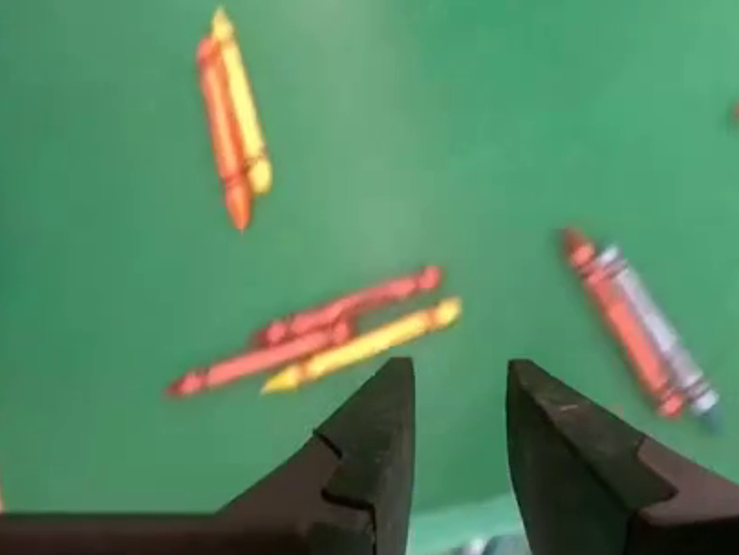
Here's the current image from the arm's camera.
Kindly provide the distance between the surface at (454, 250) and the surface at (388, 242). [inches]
1.2 in
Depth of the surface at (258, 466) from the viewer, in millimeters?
267 mm
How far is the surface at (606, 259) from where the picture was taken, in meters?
0.247 m
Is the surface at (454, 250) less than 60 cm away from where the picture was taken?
Yes
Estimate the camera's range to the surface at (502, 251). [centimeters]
26.2 cm
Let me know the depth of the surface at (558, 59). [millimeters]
269 mm
